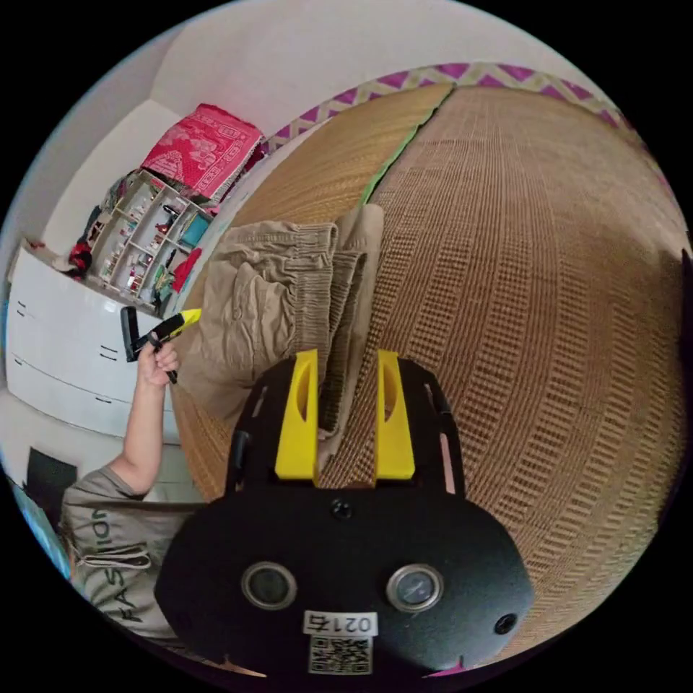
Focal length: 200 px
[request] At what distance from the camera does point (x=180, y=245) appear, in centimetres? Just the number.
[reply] 191.6
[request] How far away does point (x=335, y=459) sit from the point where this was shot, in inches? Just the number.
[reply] 9.5
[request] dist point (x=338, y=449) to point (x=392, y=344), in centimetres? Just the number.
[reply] 15.1
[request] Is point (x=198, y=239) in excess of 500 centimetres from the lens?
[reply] Nope
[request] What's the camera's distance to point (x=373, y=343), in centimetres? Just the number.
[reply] 25.6
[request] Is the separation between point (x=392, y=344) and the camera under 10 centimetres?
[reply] Nope
